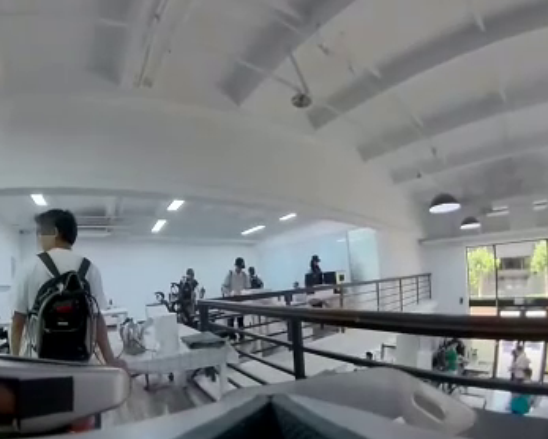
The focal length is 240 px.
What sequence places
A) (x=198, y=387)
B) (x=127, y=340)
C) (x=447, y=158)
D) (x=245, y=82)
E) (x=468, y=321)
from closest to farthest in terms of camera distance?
(x=468, y=321), (x=127, y=340), (x=198, y=387), (x=245, y=82), (x=447, y=158)

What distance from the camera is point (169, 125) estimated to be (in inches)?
100.66

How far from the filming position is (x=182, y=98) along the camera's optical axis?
103.85 inches

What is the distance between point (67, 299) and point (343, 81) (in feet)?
12.092

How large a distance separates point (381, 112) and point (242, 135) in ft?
7.502

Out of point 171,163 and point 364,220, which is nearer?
point 171,163

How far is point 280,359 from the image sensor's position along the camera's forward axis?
2745 millimetres

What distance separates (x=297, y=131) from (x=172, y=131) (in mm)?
1904

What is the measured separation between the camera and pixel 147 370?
3.586 ft

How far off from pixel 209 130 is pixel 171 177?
2.668ft

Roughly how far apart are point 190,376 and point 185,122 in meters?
2.972

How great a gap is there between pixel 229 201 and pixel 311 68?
1.950m

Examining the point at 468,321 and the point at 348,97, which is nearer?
the point at 468,321

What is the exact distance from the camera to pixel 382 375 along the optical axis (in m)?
0.381

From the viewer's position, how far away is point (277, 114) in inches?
138.64

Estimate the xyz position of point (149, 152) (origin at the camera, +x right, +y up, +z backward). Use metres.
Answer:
(-1.275, 0.735, -2.350)

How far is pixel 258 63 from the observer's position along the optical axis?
8.619 feet

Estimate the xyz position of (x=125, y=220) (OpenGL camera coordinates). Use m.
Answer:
(-3.554, 0.106, -5.265)

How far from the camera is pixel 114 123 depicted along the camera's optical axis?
7.171 ft

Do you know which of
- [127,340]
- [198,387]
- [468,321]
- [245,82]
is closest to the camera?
[468,321]

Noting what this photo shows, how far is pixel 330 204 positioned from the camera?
3.949 m

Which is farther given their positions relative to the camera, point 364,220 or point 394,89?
point 364,220

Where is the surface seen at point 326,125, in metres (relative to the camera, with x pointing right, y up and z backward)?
(0.845, 1.572, -3.917)
